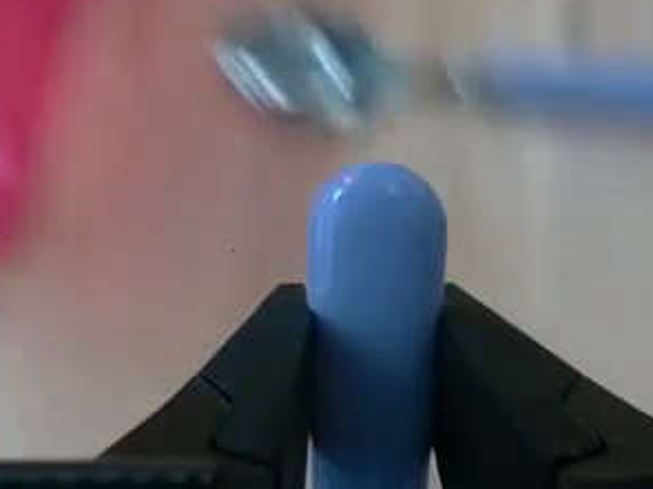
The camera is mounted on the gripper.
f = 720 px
Seen from the camera, which is farther off, the point at <187, 333> or the smooth lavender spoon handle at <372, 348>? -> point at <187, 333>
which is deeper the point at <454, 308> or the point at <592, 253> -> point at <592, 253>
Q: distance between the point at <399, 67> and the smooth lavender spoon handle at <372, 348> (cm)? Number only. -> 15.0
What's the depth of the point at <56, 403> in this frame (cm)? Number only. -> 22.0
Would you say the point at <392, 335> lies more than 18 cm from where the camera is? Reply YES or NO. -> NO
Looking at this photo, what's the depth of the point at <56, 202> (cm)? Number only. -> 23.0
Guess how far the point at <399, 67> is from the lens. Measure in cm. Number only. -> 22.2
